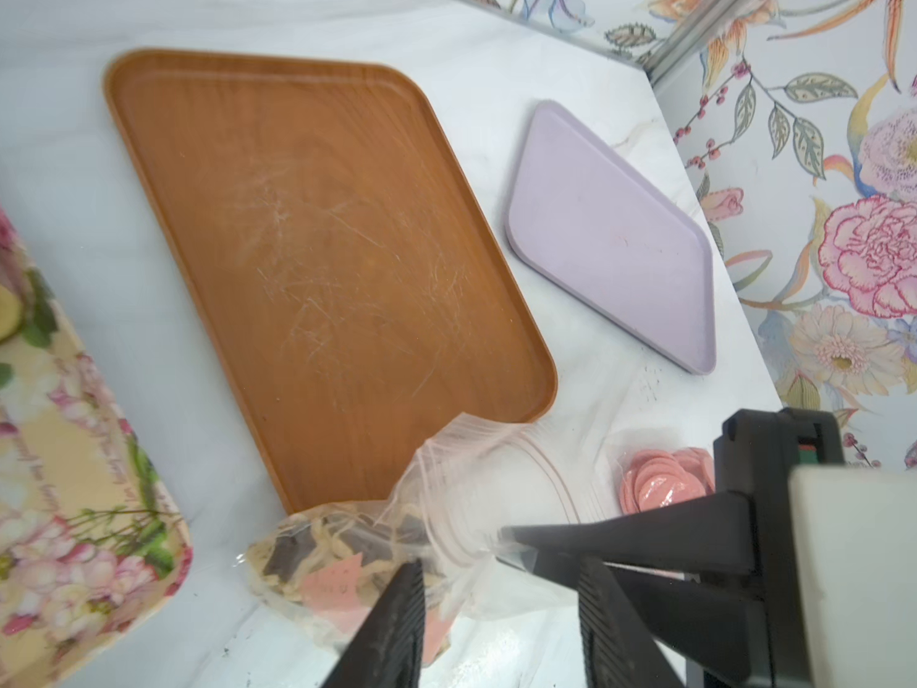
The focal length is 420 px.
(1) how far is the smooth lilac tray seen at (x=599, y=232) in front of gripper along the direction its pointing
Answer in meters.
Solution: 0.409 metres.
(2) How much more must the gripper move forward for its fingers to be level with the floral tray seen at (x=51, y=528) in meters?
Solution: 0.067 metres.
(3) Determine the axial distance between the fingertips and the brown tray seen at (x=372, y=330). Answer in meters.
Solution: 0.200 metres.
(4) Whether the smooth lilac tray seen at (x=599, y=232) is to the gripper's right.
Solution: Yep.
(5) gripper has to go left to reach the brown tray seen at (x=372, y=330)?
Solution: Yep.
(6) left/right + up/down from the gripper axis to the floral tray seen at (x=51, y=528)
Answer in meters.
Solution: Left 0.198 metres, down 0.059 metres.
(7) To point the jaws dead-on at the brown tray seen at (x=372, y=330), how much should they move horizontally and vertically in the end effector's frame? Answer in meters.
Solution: Left 0.091 metres, down 0.030 metres.
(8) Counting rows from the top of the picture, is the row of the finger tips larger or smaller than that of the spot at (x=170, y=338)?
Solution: Larger.
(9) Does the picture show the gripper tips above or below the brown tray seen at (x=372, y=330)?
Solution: Below.
